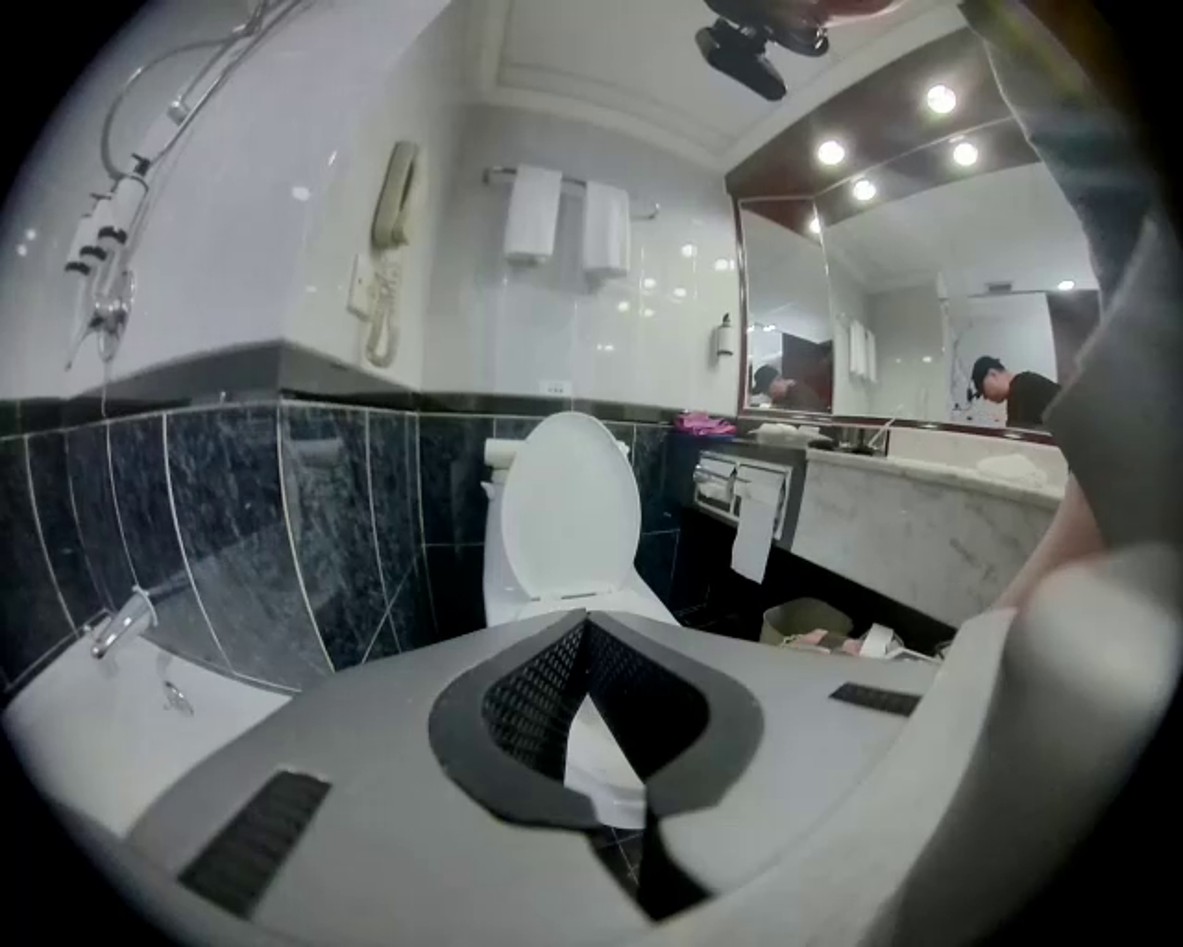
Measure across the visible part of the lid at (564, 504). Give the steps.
Actual span ≈ 34.8 cm
Edge pixels: (502, 512), (638, 496)
Apparent span = sqrt((638 - 502)^2 + (512 - 496)^2) = 137 px
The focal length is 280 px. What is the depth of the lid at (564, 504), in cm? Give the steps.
Depth = focal length * actual span / apparent span = 280 * 34.8 / 137 = 71.1 cm
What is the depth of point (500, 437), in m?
0.822
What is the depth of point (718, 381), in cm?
103.1
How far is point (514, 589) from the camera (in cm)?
64.5
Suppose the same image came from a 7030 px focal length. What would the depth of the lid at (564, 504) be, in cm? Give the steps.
Depth = focal length * actual span / apparent span = 7030 * 34.8 / 137 = 1785.7 cm
